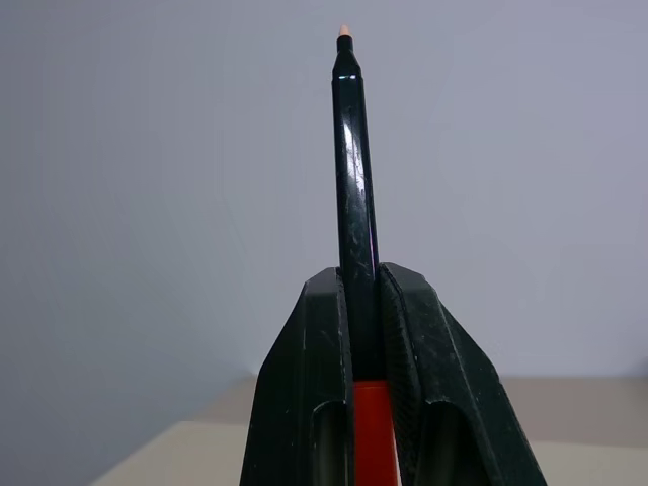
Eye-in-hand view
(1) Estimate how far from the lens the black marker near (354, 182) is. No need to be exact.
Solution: Approximately 10 cm.
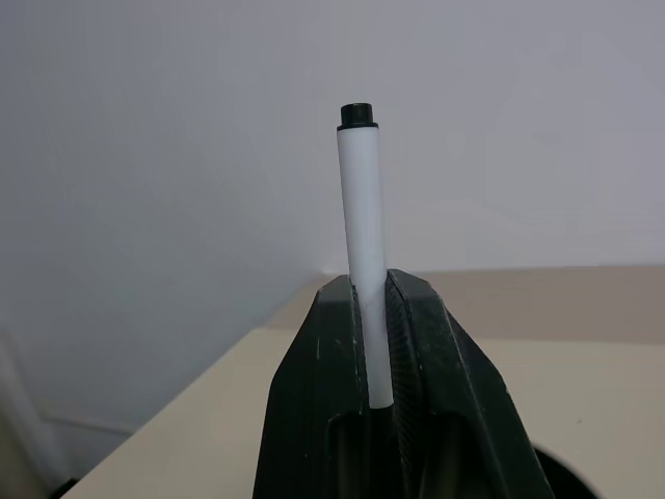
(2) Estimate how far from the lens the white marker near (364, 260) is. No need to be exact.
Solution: Approximately 9 cm.
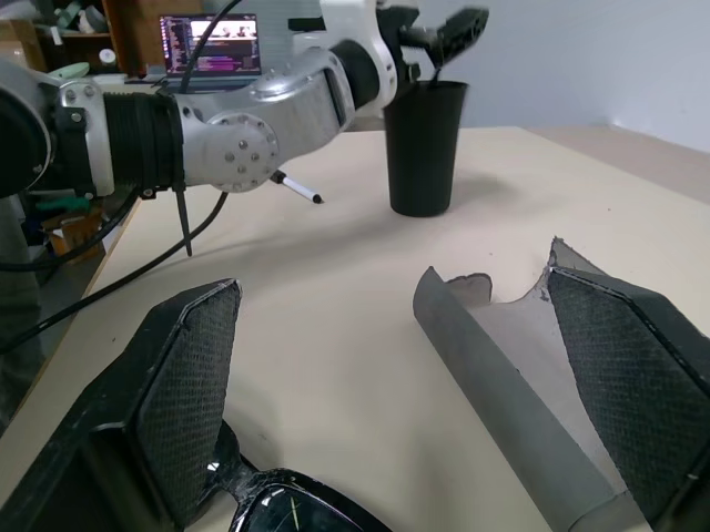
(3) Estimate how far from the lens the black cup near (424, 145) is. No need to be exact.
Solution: Approximately 38 cm.
